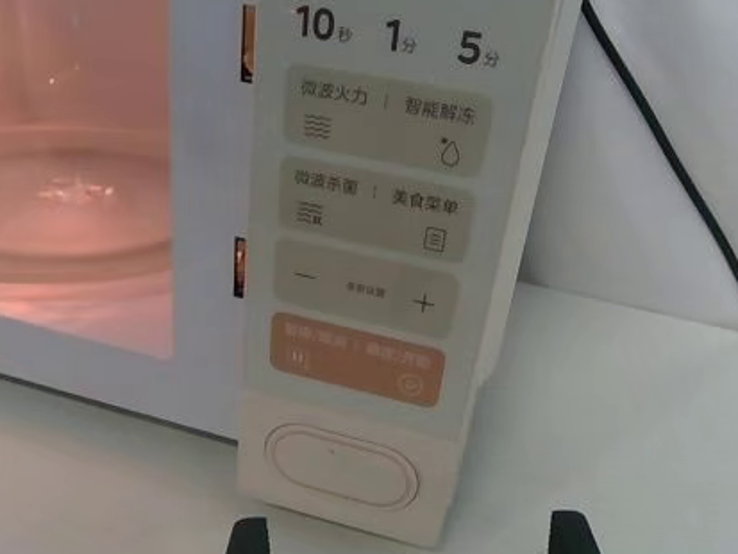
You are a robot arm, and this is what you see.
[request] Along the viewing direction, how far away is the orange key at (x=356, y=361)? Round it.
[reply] The orange key at (x=356, y=361) sits about 23 cm away.
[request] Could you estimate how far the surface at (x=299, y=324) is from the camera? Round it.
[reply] 23 cm.
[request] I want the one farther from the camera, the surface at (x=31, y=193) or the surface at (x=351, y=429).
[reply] I'd go with the surface at (x=31, y=193).
